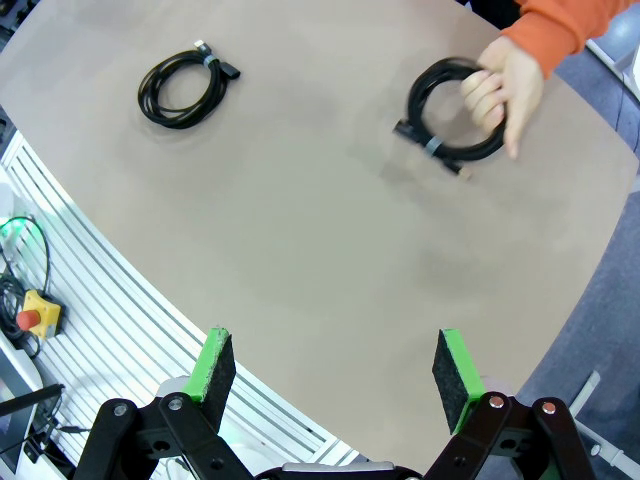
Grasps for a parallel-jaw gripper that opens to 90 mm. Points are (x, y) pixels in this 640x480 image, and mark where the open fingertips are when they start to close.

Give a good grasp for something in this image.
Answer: [[146, 126], [170, 103]]

